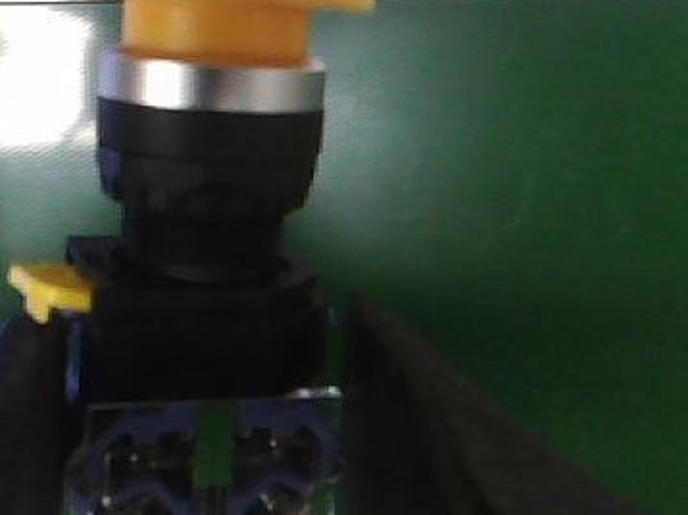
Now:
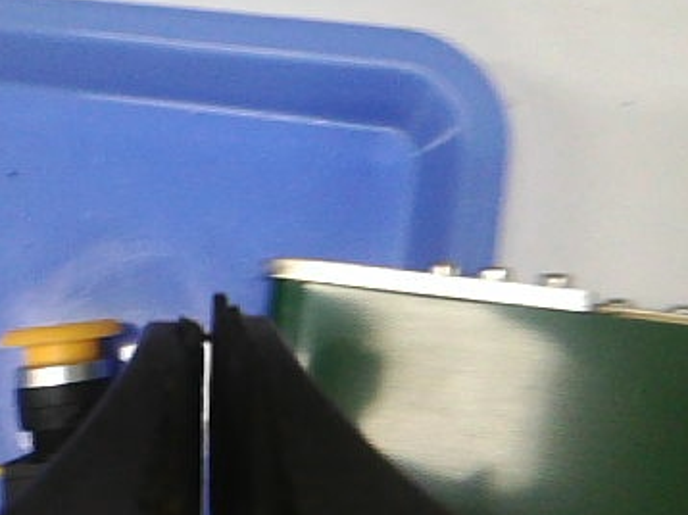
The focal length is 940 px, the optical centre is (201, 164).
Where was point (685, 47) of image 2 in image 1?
out of view
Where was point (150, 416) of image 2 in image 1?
on the gripper
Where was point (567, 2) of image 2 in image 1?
out of view
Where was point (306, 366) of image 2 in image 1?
out of view
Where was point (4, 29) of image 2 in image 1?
out of view
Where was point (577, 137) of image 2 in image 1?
out of view
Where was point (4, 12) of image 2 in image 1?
out of view
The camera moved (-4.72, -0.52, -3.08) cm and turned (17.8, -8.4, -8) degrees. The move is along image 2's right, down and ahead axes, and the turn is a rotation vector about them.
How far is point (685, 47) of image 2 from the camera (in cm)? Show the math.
In image 1: out of view, so can't triangulate
Depth ≈ 30.4 cm
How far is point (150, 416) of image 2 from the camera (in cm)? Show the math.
In image 1: it moves with the camera, so can't triangulate
Depth ≈ 8.9 cm
